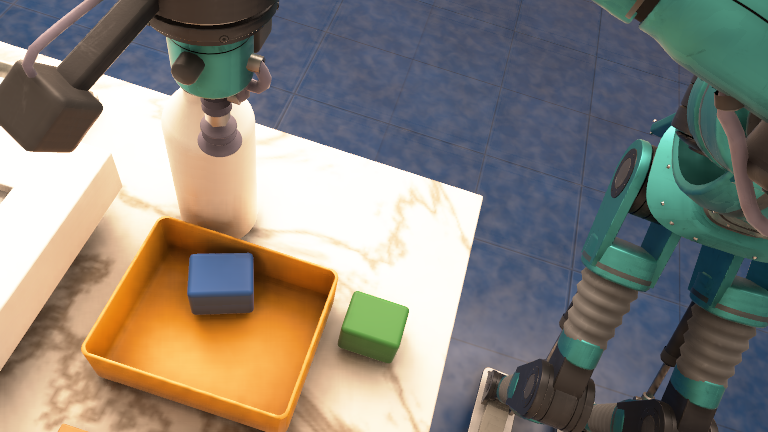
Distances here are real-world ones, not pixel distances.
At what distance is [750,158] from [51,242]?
1.487 feet

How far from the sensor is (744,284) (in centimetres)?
93.2

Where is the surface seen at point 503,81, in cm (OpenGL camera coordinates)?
(39.2, 44.1, -203.0)

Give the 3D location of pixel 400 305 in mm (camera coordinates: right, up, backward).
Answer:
(14, -75, -521)

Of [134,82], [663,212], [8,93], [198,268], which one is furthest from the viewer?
[134,82]

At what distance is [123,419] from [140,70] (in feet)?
5.076

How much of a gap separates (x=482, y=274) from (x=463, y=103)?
1.983 feet

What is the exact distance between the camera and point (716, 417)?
4.919 feet

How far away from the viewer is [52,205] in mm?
477

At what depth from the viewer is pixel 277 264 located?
53.3 centimetres

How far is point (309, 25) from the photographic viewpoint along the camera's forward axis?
203.2 centimetres

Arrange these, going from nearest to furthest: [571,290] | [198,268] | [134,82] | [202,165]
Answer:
[202,165] → [198,268] → [571,290] → [134,82]

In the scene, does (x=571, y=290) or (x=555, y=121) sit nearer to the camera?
(x=571, y=290)

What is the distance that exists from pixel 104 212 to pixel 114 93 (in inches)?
6.87

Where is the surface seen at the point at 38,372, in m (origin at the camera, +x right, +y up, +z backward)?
(-0.271, -0.123, -0.485)

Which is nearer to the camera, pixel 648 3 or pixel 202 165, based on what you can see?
pixel 648 3

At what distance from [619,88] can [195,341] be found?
6.326 ft

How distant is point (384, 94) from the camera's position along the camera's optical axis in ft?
6.282

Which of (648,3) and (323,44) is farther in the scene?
(323,44)

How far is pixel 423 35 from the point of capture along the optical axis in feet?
6.866

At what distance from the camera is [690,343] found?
3.176ft

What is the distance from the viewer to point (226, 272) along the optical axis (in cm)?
50.8

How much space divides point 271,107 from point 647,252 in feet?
3.914
